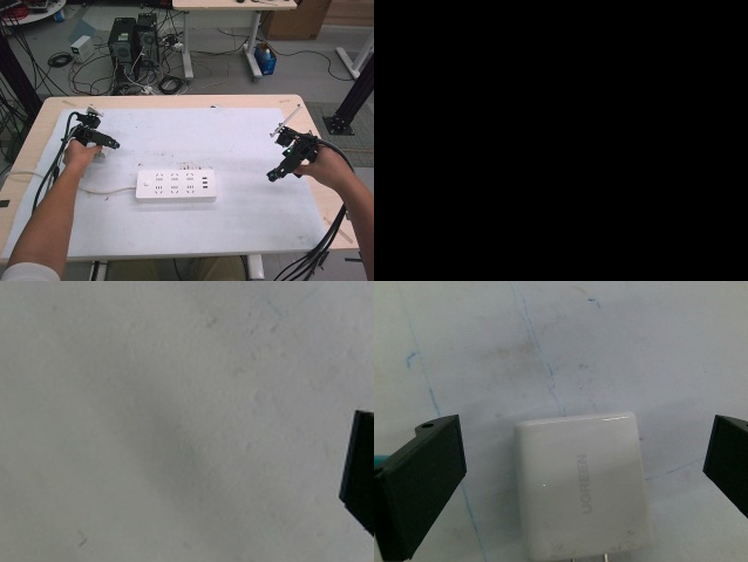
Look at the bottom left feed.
Say the depth of the spot at (79, 429). Round it.
20 centimeters
Say the depth of the spot at (166, 451). Round it.
20 centimeters
Say the depth of the spot at (102, 441). Round it.
20 centimeters
Say the depth of the spot at (28, 422). Round it.
19 centimeters
Say the depth of the spot at (23, 437). Round it.
19 centimeters
